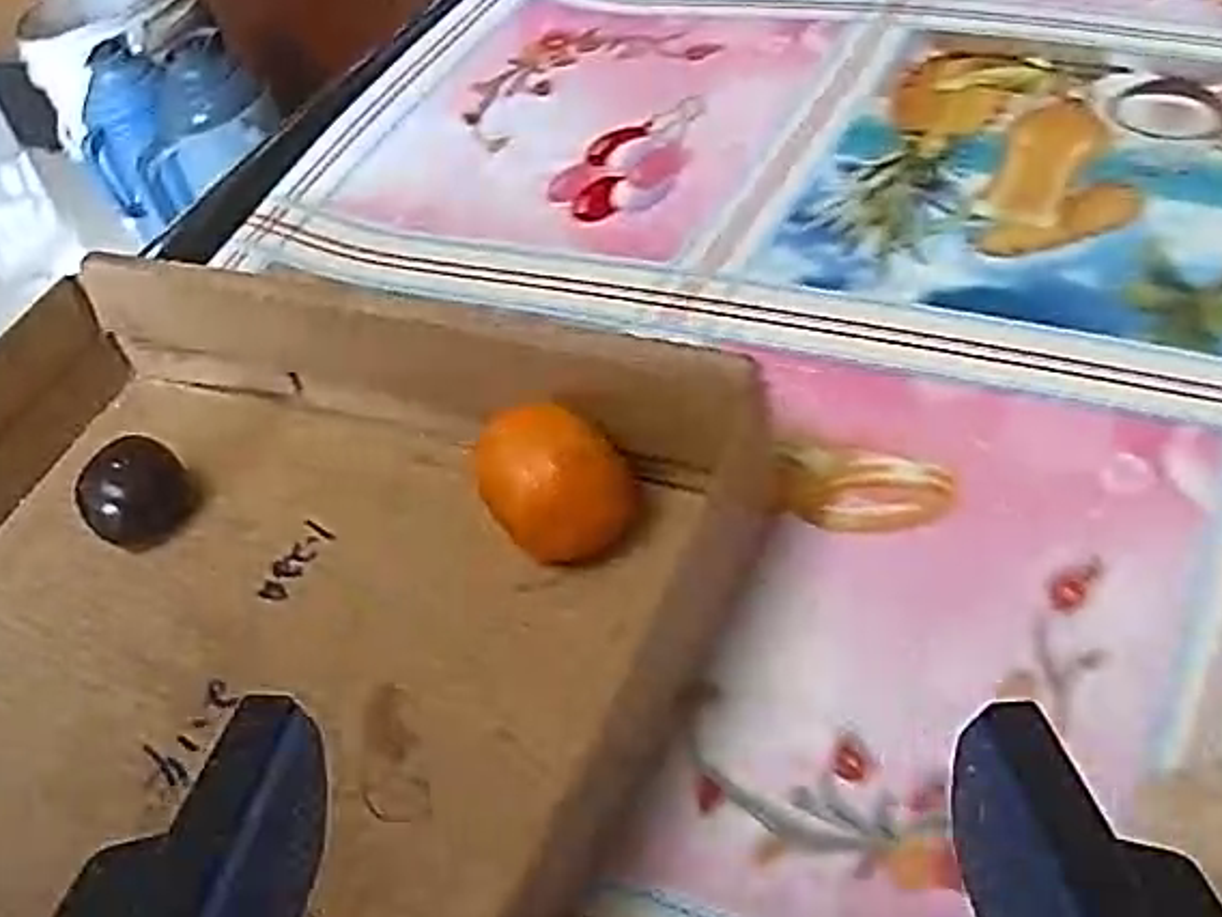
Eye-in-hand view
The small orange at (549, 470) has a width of 3.5 cm.
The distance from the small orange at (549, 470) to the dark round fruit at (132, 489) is 10.7 cm.
